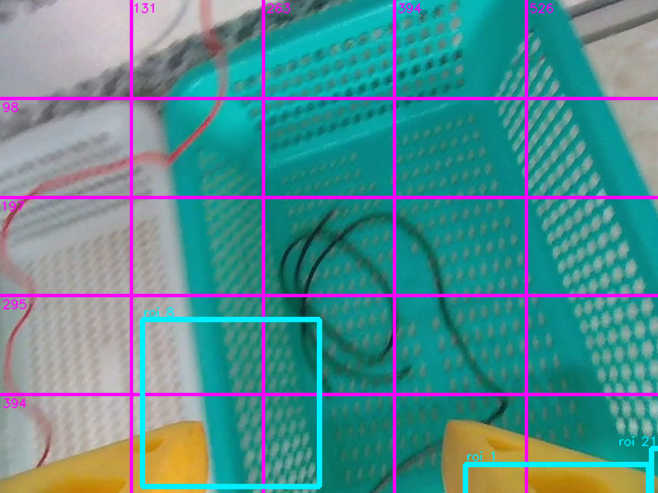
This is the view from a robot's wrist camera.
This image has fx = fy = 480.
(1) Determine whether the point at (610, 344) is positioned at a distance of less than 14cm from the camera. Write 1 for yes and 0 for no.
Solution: 0
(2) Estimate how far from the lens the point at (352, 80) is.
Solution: Approximately 36.1cm.
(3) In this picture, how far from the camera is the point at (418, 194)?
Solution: Approximately 37.9cm.
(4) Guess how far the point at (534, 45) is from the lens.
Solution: Approximately 30.0cm.
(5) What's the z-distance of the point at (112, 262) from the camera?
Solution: Approximately 43.1cm.
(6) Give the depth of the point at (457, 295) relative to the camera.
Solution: Approximately 35.1cm.
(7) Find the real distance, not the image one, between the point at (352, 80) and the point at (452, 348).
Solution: Approximately 21.3cm.
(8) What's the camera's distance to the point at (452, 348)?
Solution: Approximately 34.3cm.
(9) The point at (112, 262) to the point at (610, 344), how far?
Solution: Approximately 40.0cm.
